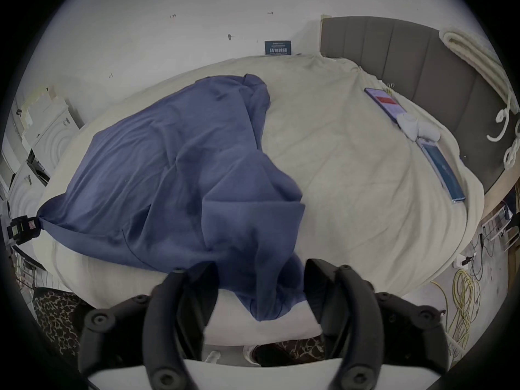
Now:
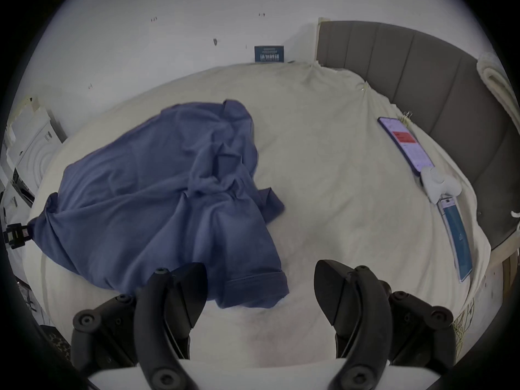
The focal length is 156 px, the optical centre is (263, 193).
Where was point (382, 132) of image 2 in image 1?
[367, 97]
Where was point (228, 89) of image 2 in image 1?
[244, 71]
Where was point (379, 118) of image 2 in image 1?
[365, 89]
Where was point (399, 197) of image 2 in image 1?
[376, 127]
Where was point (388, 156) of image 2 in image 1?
[369, 108]
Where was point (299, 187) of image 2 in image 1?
[298, 115]
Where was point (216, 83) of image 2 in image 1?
[234, 68]
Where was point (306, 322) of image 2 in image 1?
[309, 179]
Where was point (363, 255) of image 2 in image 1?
[346, 148]
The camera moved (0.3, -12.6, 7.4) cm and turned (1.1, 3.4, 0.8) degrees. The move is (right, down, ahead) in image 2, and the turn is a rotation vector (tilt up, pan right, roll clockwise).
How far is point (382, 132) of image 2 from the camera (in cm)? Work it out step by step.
Match in image 1: (367, 97)
Lens distortion: too large to triangulate
Depth by eye: about 24.6 cm
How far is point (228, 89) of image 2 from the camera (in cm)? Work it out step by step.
Match in image 1: (244, 71)
Lens distortion: too large to triangulate
Depth by eye: about 37.4 cm
